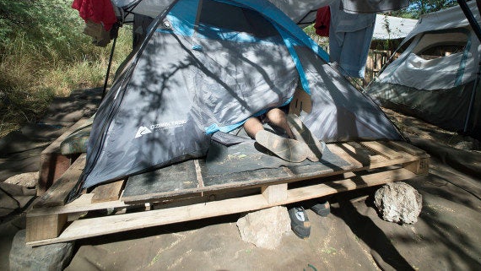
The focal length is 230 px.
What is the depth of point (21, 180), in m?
2.426
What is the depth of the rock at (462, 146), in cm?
376.8
